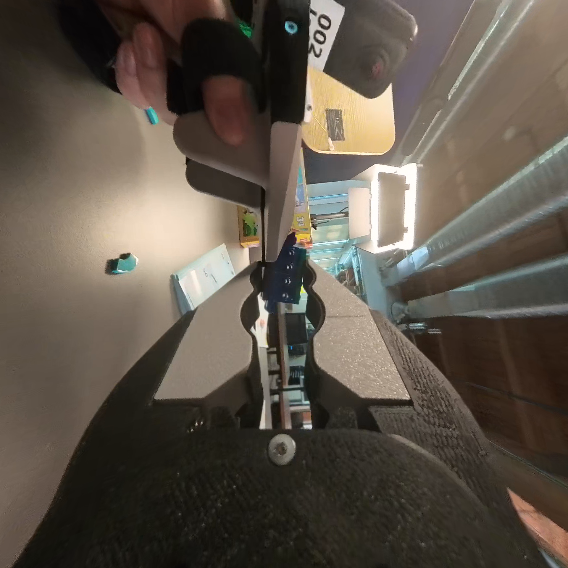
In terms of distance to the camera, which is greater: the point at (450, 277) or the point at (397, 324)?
It would be the point at (397, 324).

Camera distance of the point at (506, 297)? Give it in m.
Roughly 2.24 meters.

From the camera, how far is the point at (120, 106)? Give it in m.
0.16 meters from the camera.

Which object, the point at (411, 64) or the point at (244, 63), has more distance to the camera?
I'd go with the point at (411, 64).

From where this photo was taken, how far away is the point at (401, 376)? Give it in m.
I'd estimate 0.07 meters.

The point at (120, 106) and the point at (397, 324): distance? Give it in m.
5.26 meters

